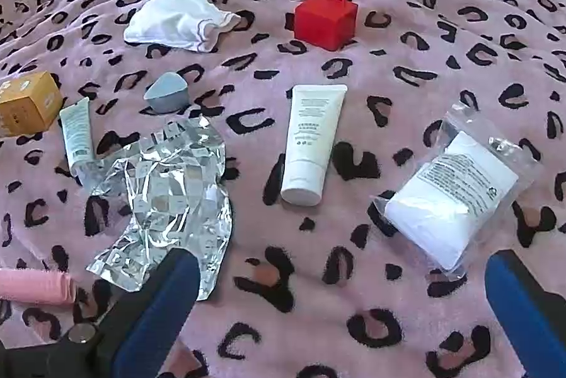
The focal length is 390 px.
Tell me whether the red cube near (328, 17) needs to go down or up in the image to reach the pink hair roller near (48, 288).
Down.
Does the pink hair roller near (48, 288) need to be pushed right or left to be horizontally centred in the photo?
Right.
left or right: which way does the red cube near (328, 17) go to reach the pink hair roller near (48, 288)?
Left.
